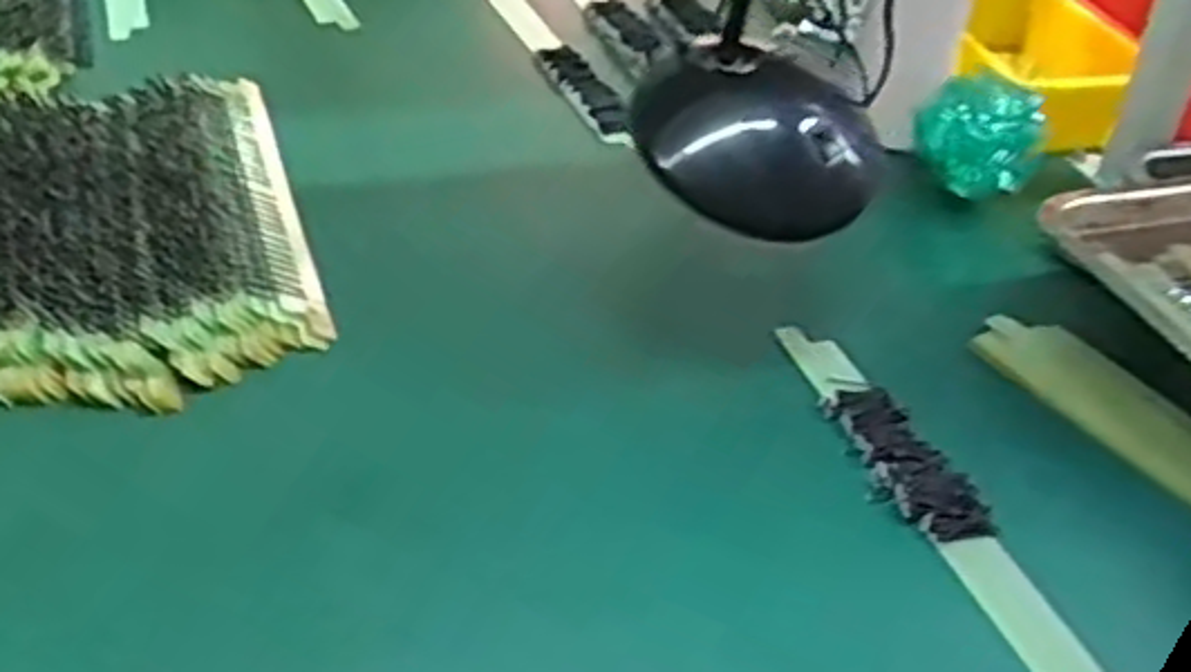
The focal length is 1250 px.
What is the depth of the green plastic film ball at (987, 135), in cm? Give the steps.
Endpoints: (913, 135), (1045, 135)
Actual span ≈ 9.1 cm
Apparent span = 1045 - 913 = 132 px
Depth = focal length × actual span / apparent span = 1250 × 9.1 / 132 = 86.2 cm
